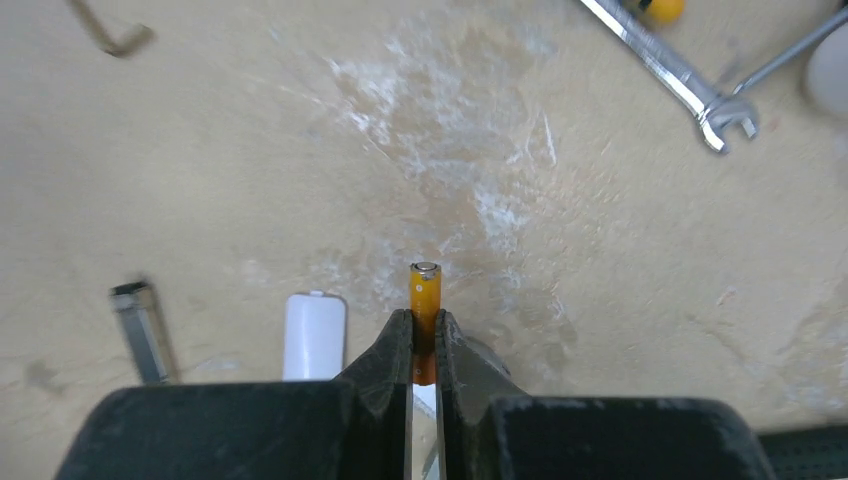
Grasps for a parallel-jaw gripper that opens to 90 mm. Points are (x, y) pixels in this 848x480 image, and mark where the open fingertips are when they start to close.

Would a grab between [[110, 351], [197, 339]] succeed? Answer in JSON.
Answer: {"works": true}

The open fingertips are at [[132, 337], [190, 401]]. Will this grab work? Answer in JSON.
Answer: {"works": false, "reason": "finger_hits_object"}

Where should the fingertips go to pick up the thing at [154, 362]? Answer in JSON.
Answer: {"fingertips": [[115, 334], [182, 323]]}

